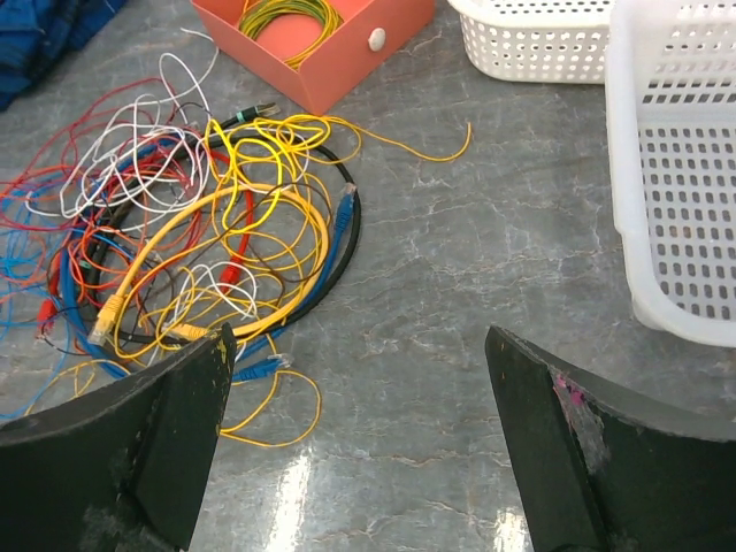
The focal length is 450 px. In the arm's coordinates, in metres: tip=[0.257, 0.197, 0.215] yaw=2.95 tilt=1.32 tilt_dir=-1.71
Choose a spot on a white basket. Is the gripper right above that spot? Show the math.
White basket: pixel (537, 40)
Where the gripper would land: (414, 424)
Error right in the image: about 0.124 m
Error up in the image: about 0.292 m
Image right, in the arm's axes = (cos(yaw), sin(yaw)) = (cos(2.95), sin(2.95)) = (-0.982, 0.190)
Image up, in the arm's axes = (-sin(yaw), cos(yaw)) = (-0.190, -0.982)
Move = error right * image right + error up * image up = 0.124 * (-0.982, 0.190) + 0.292 * (-0.190, -0.982) = (-0.177, -0.263) m
Goal = tip + move = (0.257, 0.197) + (-0.177, -0.263) = (0.080, -0.066) m
Distance to move = sqrt((-0.177)^2 + (-0.263)^2) = 0.317 m
Lined up (within 0.02 m)? 0.317 >= 0.02, so no
